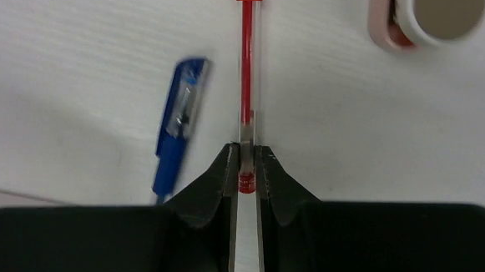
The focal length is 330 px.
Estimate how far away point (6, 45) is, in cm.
13.7
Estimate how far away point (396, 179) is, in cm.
16.1
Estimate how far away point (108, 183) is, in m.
0.156
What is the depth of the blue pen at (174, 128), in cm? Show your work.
Actual size ≈ 1.4 cm
Opposite edges: (160, 125), (191, 133)
Apparent size = sqrt((191 - 160)^2 + (133 - 125)^2) = 32 px
Depth = focal length * actual size / apparent size = 330 * 1.4 / 32 = 14.4 cm
